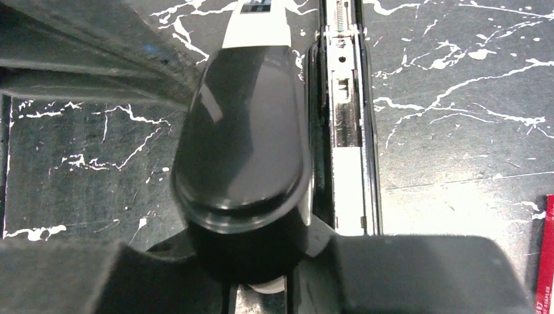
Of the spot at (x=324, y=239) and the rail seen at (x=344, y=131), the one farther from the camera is the rail seen at (x=344, y=131).
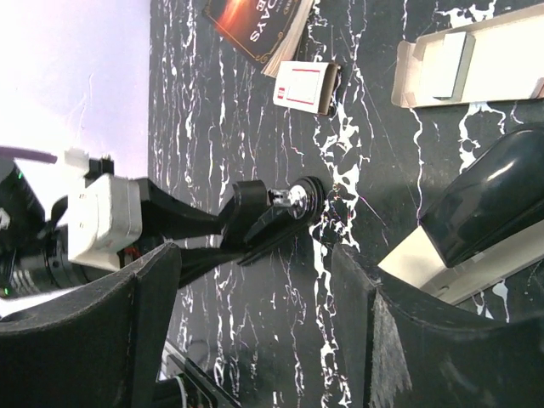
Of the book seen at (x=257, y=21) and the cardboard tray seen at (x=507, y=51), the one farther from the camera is the book.
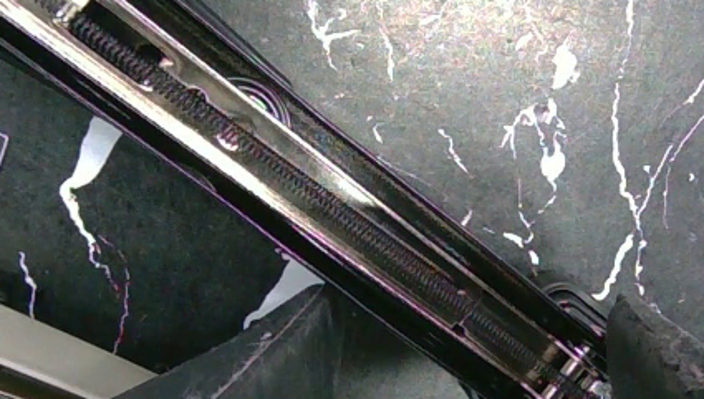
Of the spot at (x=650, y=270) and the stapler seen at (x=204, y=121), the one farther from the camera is the spot at (x=650, y=270).
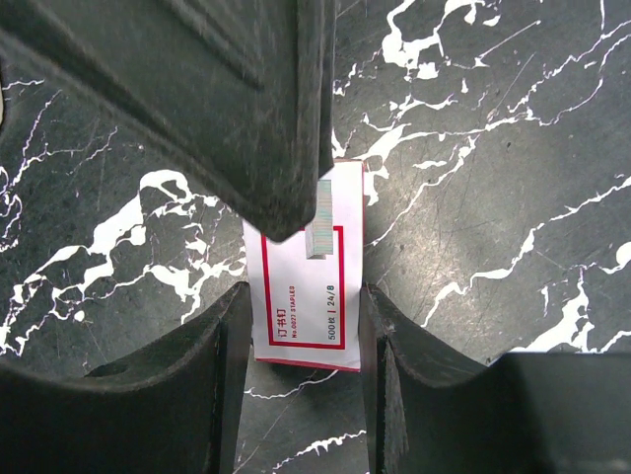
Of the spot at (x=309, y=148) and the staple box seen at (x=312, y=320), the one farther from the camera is the staple box seen at (x=312, y=320).
